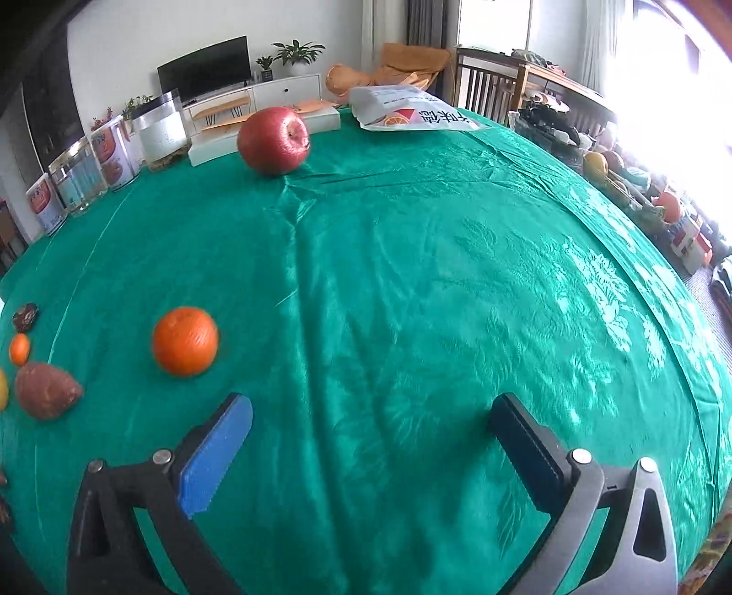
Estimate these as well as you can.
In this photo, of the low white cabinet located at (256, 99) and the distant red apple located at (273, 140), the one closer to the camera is the distant red apple.
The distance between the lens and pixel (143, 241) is 19 centimeters.
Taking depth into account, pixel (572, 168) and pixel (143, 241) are 74 centimeters apart.
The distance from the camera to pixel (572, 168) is 44 centimeters.
